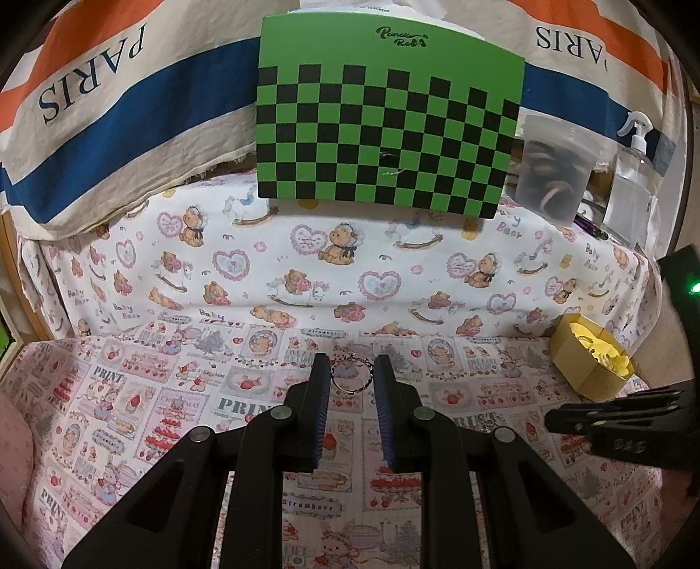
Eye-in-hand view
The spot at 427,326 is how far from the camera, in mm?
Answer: 267 mm
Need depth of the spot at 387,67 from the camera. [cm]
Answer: 11 cm
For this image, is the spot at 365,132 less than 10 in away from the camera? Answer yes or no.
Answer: yes
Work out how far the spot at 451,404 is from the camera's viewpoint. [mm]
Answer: 202 mm
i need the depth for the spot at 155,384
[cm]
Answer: 18 cm
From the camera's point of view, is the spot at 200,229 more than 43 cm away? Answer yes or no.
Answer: no
